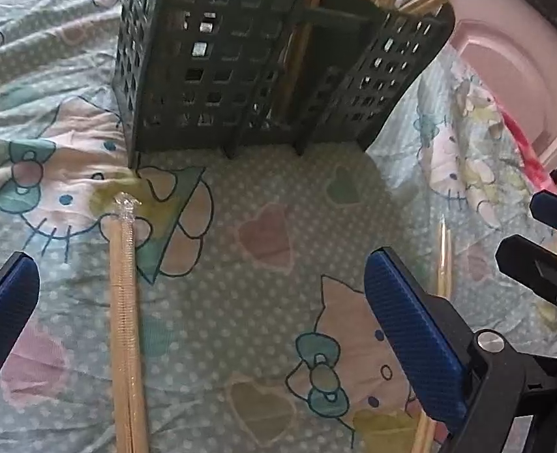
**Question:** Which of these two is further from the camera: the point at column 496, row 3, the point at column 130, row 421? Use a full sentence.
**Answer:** Of the point at column 496, row 3 and the point at column 130, row 421, the camera is farther from the point at column 496, row 3.

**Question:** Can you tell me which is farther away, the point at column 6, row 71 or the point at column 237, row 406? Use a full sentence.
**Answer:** As for the point at column 6, row 71 and the point at column 237, row 406, the farther away is the point at column 6, row 71.

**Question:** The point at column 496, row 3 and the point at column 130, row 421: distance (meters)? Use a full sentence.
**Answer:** The straight-line distance between the point at column 496, row 3 and the point at column 130, row 421 is 0.693 m.

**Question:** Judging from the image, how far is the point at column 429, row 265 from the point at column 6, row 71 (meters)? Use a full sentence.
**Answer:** The distance separating the point at column 429, row 265 and the point at column 6, row 71 is roughly 0.283 m.

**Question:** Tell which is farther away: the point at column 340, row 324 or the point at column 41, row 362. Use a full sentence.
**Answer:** As for the point at column 340, row 324 and the point at column 41, row 362, the farther away is the point at column 340, row 324.

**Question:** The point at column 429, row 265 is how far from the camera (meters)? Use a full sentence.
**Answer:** Relative to the camera, the point at column 429, row 265 sits at a depth of 0.243 m.

